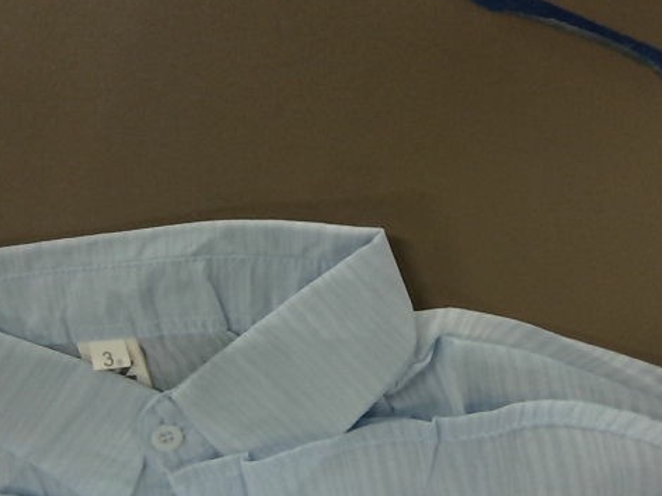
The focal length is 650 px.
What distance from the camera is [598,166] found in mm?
225

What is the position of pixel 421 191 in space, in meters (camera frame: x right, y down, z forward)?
(0.032, -0.020, 0.233)

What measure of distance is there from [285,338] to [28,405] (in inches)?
3.93

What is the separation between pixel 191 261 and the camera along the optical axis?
238 mm

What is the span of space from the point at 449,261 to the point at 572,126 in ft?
0.208

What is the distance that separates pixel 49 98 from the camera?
0.765 feet

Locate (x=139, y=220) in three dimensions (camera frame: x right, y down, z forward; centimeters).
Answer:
(-7.2, -1.0, 24.2)

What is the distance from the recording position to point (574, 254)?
9.19 inches

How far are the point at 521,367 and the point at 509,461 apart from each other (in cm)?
3.4

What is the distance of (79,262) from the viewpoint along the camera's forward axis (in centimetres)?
24.1

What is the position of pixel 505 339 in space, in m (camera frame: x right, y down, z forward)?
(0.063, 0.033, 0.237)

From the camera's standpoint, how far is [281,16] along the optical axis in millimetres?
222

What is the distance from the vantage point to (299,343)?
0.233 metres

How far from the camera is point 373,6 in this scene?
21.9 centimetres

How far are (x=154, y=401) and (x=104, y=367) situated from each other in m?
0.023

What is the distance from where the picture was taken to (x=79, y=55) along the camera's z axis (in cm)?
22.9

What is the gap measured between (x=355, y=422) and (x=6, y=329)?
0.136 metres

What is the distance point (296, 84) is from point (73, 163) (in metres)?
0.088
